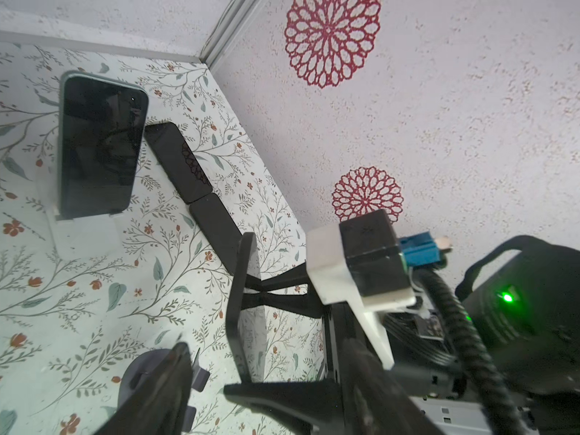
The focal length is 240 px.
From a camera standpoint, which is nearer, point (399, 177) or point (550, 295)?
point (550, 295)

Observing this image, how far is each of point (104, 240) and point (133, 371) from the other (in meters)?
0.157

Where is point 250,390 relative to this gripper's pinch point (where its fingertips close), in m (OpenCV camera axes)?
(-0.018, 0.056, 0.065)

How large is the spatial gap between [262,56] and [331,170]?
321 mm

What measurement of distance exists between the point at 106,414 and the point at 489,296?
0.364 m

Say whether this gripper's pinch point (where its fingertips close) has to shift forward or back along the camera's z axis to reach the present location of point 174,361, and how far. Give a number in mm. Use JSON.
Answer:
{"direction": "back", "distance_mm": 17}

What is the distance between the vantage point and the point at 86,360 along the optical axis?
0.826ft

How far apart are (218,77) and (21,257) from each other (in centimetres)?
60.7

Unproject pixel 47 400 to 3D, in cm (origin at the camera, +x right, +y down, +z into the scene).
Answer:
(-23.8, 16.9, 22.0)

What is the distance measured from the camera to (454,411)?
0.178 meters

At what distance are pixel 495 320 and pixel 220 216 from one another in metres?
0.407

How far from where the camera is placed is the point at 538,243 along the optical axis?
0.143 m

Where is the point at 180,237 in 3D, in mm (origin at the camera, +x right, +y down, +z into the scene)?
(-183, 32, 389)

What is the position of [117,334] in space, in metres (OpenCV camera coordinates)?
(-0.211, 0.133, 0.281)

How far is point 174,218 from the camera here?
394 mm

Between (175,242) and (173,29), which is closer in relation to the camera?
(175,242)

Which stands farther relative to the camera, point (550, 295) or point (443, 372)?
point (443, 372)

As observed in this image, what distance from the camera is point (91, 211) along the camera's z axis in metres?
0.262

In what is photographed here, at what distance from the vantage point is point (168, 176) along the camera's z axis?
0.412 m

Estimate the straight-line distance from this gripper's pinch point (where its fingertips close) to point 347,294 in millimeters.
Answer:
54

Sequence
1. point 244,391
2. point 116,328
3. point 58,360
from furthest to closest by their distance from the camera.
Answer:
point 116,328
point 58,360
point 244,391

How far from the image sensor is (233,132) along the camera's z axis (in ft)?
1.964

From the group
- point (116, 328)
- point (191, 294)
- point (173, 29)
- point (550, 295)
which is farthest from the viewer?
point (173, 29)

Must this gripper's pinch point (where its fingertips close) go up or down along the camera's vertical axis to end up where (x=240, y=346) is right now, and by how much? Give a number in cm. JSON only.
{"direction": "down", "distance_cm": 1.9}

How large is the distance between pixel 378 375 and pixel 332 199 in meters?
0.621

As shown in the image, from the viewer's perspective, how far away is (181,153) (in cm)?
44.3

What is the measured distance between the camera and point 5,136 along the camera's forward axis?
262mm
